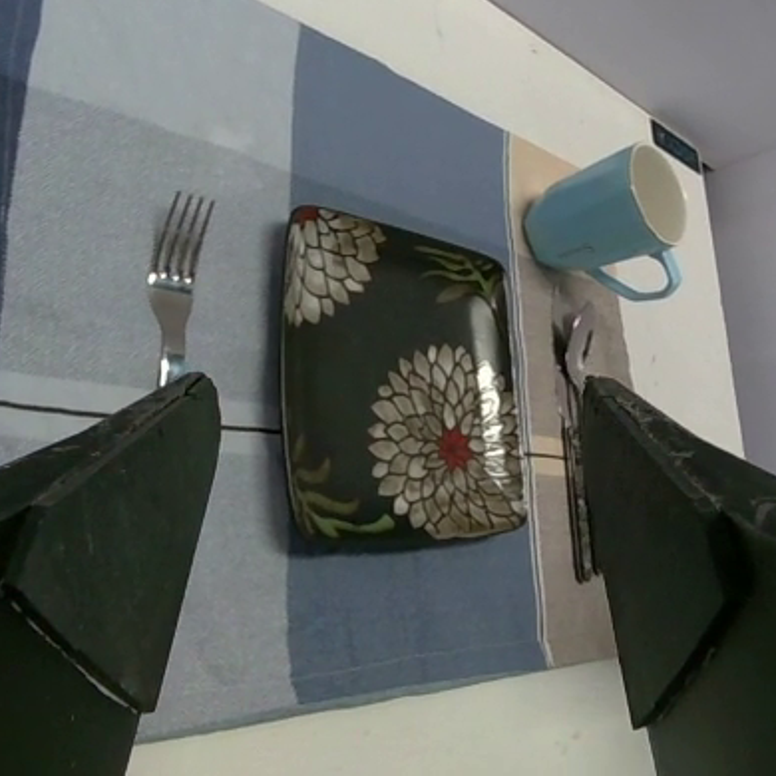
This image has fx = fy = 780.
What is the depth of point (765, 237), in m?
0.925
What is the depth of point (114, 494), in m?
0.102
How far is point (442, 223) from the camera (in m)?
0.569
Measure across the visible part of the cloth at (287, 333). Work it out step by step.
True size ~ 41.4 cm
Opposite edges: (227, 726), (332, 41)
Size in pixels = sqrt((332 - 227)**2 + (726 - 41)**2) = 693 px
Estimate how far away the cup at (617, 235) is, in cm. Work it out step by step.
True size ~ 11.2 cm
Opposite edges: (555, 267), (685, 202)
Size in pixels = sqrt((685 - 555)**2 + (267 - 202)**2) = 145 px
Distance from the camera = focal length * true size / size in pixels = 780 * 11.2 / 145 = 60.2 cm
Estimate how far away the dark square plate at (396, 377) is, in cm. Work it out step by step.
True size ~ 19.5 cm
Opposite edges: (383, 226), (411, 543)
Size in pixels = sqrt((411 - 383)**2 + (543 - 226)**2) = 318 px
Distance from the camera = focal length * true size / size in pixels = 780 * 19.5 / 318 = 47.8 cm
